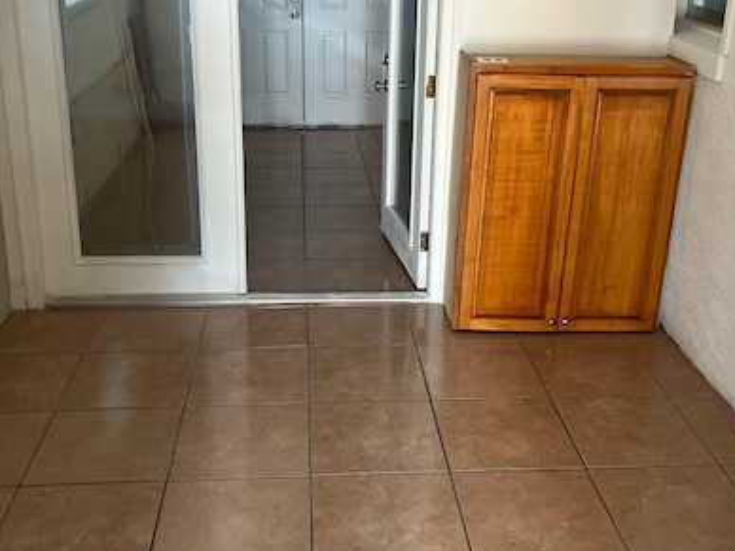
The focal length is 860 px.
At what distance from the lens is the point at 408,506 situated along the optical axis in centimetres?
263

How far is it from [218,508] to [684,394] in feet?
5.76

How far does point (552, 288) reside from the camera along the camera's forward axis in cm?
356

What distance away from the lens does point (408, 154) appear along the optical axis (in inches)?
169

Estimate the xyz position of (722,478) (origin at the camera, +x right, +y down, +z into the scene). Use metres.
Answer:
(1.12, 0.64, 2.78)

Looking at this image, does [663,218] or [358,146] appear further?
[358,146]

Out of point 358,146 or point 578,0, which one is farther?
point 358,146

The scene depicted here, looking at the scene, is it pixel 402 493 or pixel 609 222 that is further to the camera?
pixel 609 222

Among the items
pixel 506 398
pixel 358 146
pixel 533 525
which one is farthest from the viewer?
pixel 358 146

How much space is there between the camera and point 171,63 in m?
3.54

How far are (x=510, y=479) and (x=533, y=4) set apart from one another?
1.91 metres

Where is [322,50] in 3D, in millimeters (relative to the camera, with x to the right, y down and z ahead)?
(-355, -1805, 6767)

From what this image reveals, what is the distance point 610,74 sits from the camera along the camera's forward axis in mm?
3250

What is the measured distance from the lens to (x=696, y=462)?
112 inches

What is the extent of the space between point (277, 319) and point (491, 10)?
159 cm

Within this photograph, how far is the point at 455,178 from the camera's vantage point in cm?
364

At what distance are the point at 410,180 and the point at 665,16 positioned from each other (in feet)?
4.49

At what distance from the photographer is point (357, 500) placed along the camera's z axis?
2.65m

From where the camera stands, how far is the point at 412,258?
4.08 metres

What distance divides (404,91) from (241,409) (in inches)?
73.2

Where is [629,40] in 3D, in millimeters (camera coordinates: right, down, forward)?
(1099, -984, 3543)

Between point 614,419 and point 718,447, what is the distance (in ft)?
1.13

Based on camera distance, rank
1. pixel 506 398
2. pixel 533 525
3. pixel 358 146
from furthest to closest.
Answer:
1. pixel 358 146
2. pixel 506 398
3. pixel 533 525
